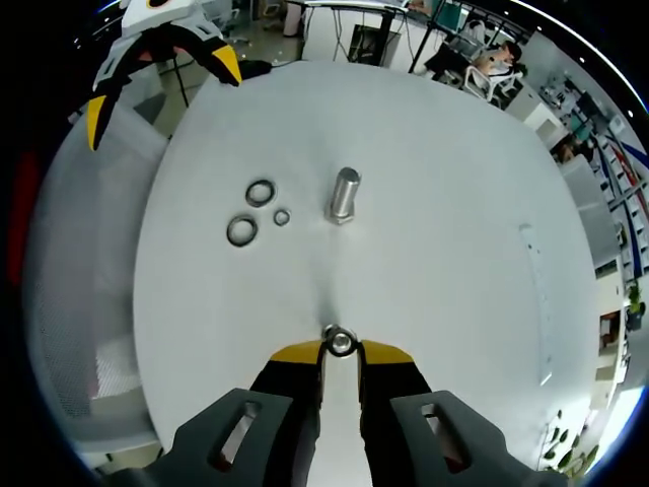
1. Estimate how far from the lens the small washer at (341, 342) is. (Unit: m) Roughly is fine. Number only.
0.12
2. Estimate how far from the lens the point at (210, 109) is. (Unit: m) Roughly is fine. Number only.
0.27
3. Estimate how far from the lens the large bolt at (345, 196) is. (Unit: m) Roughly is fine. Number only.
0.18
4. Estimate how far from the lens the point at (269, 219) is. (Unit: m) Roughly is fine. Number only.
0.22
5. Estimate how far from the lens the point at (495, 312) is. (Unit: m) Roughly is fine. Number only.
0.21
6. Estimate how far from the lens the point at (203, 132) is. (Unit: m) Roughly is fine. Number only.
0.25
